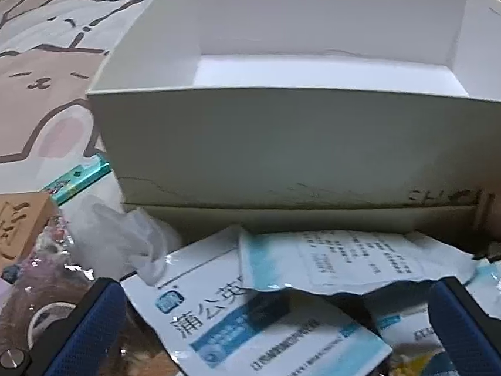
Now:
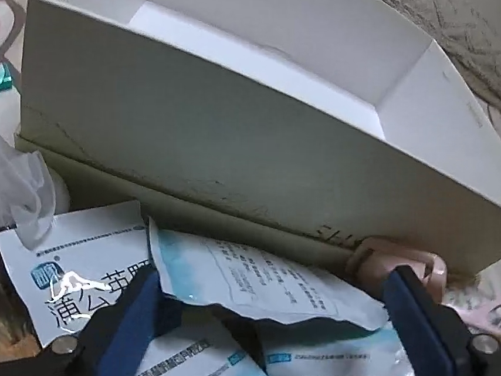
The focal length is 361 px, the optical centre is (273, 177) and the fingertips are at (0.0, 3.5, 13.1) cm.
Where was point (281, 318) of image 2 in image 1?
[358, 289]
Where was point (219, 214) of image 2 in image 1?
[315, 211]
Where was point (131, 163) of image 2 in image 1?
[224, 193]
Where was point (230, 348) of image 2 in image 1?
[342, 322]
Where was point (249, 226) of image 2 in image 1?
[345, 213]
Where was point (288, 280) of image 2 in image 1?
[373, 253]
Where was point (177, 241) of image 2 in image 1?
[267, 244]
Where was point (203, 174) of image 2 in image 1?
[287, 181]
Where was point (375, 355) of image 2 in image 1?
[478, 294]
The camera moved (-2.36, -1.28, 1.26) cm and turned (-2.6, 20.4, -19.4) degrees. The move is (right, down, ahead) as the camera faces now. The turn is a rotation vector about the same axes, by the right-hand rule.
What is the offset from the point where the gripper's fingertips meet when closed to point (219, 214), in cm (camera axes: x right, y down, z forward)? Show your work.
Same point in image 1: (315, 211)
Lens distortion: small
Without the rotation = (315, 211) rotated by (2.6, -20.4, 19.4) degrees = (176, 186)
Shift in x = 176 − 219 = -43 px
Pixels from centre = 176 − 273 = -97 px
Depth = (focal length × move right − pixels from centre × move ahead) ÷ shift = (361 × (-2.36) − (-97) × 1.26) ÷ (-43) = (-851.96 − (-122.22)) ÷ (-43) = -729.74 ÷ (-43) = 17.0 cm
Right of the camera = (x − centre x) × depth ÷ focal length = (219 − 273) × 17.0 ÷ 361 = -2.5 cm
Down from the camera = (y − centre y) × depth ÷ focal length = (214 − 177) × 17.0 ÷ 361 = 1.7 cm
From the fingertips = (right, down, depth) − fingertips = (-2.5, 1.7, 17.0) − (0.0, 3.5, 13.1) = (-2.5, -1.8, 3.9) cm
Would the fingertips close on that exact spot? no
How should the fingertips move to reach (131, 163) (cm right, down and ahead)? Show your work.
Same point in image 1: (224, 193)
Lens distortion: too large to triangulate
Depth by eye ≈ 14.0 cm
Right of the camera ≈ -5.8 cm
Down from the camera ≈ -0.6 cm
From the fingertips = (right, down, depth) − fingertips = (-5.8, -0.6, 14.0) − (0.0, 3.5, 13.1) = (-5.8, -4.1, 0.9) cm
Would the fingertips close on that exact spot? no
